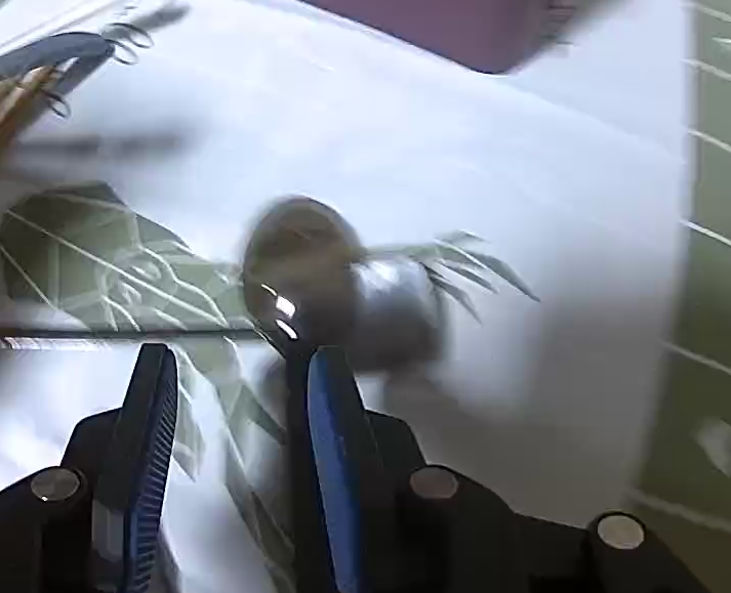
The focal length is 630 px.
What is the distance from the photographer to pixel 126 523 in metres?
0.07

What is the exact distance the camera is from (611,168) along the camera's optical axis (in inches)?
8.23

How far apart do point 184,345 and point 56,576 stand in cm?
10.6

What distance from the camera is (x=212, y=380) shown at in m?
0.16

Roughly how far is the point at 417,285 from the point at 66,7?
7.73 inches

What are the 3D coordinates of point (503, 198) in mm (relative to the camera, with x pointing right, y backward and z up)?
(45, -199, 30)

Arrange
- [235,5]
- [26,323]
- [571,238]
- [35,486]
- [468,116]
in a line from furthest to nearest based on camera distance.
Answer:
[235,5] → [468,116] → [571,238] → [26,323] → [35,486]

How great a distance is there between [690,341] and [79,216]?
0.646 feet

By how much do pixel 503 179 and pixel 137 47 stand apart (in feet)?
0.49

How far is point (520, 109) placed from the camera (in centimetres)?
21.9

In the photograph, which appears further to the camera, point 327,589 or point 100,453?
point 327,589

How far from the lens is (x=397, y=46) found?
0.755ft

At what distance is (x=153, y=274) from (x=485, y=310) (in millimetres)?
97

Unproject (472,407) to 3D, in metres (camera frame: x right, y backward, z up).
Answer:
(0.029, -0.166, -0.030)

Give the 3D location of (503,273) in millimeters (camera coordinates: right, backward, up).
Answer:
(42, -186, 6)

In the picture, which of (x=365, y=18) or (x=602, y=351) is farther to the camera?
(x=365, y=18)

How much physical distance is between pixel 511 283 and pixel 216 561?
112 mm

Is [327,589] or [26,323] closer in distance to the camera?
[327,589]

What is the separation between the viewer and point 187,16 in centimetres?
23.2

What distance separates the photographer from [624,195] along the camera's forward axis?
0.20 metres

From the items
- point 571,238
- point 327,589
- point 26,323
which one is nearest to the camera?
point 327,589

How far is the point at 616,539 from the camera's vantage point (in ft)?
0.24

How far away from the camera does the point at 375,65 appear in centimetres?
22.4
